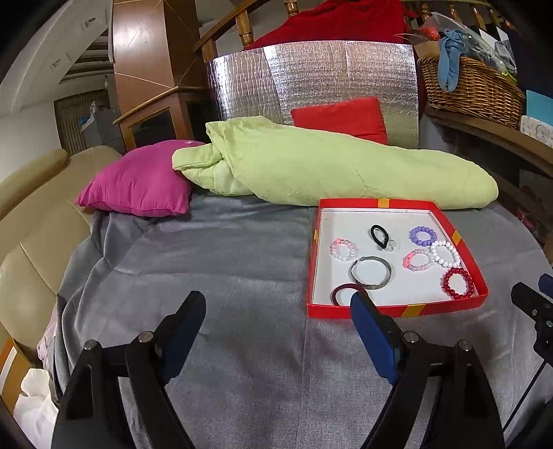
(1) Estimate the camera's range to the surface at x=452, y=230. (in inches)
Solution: ~11.6 in
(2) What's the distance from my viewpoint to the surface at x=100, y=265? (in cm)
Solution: ~40.4 cm
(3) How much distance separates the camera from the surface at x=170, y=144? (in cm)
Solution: ~60.6 cm
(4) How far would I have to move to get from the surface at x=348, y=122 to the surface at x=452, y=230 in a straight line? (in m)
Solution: ~0.692 m
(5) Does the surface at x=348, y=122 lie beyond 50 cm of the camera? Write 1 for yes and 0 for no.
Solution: 1
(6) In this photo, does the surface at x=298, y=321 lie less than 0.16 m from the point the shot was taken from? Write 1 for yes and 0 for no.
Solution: 0
